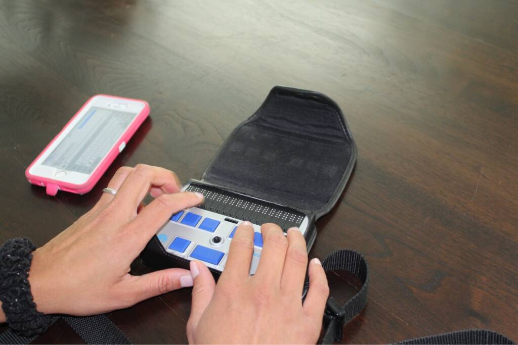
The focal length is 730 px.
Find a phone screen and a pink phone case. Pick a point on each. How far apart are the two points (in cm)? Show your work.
Phone screen: at (89, 141), depth: about 81.6 cm
Pink phone case: at (102, 165), depth: about 78.2 cm
Gap in the image plane: about 3.5 cm
Depth gap = 81.6 - 78.2 = 3.4 cm
Distance = sqrt(gap in the image plane^2 + depth gap^2) = sqrt(3.5^2 + 3.4^2) = 4.9 cm
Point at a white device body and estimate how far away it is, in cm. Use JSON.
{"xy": [208, 237], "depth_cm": 69.4}
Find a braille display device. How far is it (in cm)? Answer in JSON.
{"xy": [263, 181], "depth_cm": 76.1}
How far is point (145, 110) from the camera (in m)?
0.852
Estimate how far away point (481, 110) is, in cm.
83.8
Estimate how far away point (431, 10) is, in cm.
99.7
